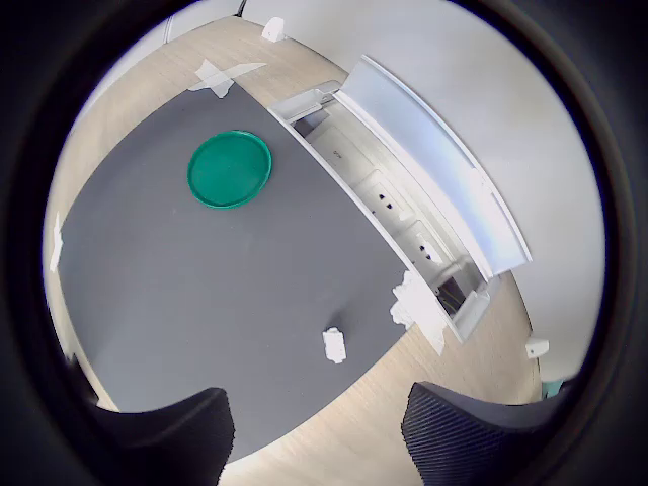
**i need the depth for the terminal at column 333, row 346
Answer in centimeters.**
23.2 cm

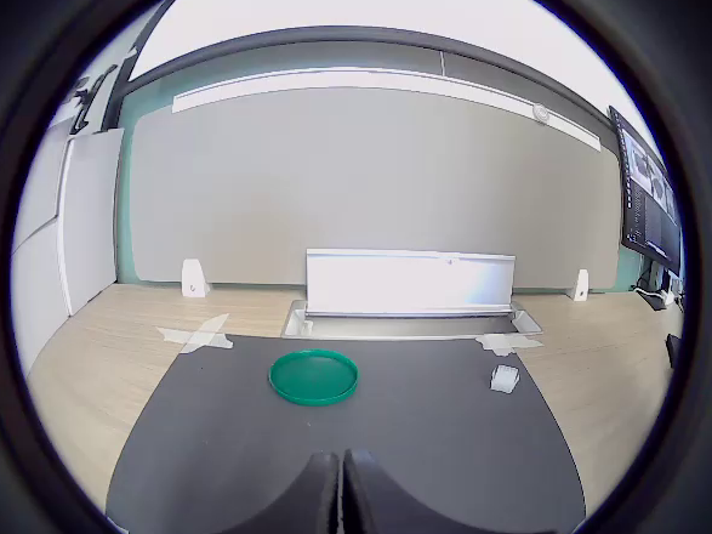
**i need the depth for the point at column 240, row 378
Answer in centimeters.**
31.1 cm

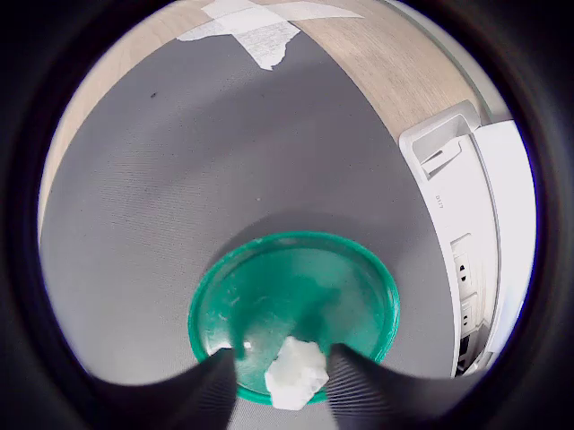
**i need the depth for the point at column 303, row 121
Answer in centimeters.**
8.8 cm

